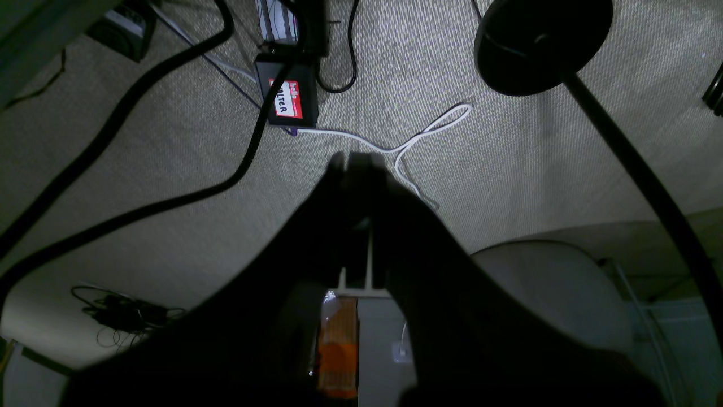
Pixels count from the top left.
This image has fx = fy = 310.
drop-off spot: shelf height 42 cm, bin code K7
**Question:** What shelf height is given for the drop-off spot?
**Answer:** The shelf height given is 42 cm.

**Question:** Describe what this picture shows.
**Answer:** A dark gripper reaches over a greyish-beige fabric surface with black cables, a thin white cord, a black box with a red-and-white label and a round black object on it.

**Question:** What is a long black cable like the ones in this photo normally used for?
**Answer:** It is normally used to carry electrical power or signals between devices.

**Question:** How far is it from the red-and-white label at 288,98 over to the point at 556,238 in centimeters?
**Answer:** 100.9 centimeters.

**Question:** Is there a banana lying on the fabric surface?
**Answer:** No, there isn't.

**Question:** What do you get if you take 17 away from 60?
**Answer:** Taking 17 away from 60 leaves 43.

